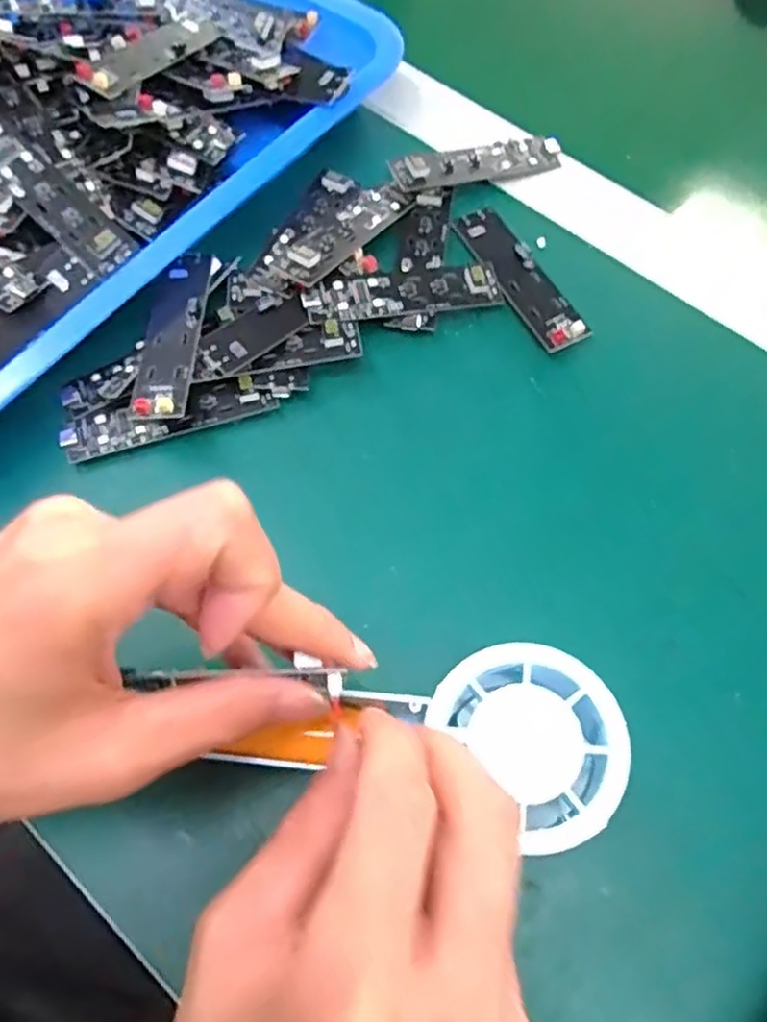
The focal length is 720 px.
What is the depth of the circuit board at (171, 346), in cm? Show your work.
Edge pixels: (191, 254), (156, 420)
True size ≈ 7.4 cm
Size in pixels = sqrt((191 - 156)^2 + (420 - 254)^2) = 170 px
Distance from the camera = focal length * true size / size in pixels = 720 * 7.4 / 170 = 31.3 cm
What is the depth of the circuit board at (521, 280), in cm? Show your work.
Edge pixels: (470, 213), (571, 347)
True size ≈ 8.0 cm
Size in pixels = sqrt((571 - 470)^2 + (347 - 213)^2) = 168 px
Distance from the camera = focal length * true size / size in pixels = 720 * 8.0 / 168 = 34.3 cm
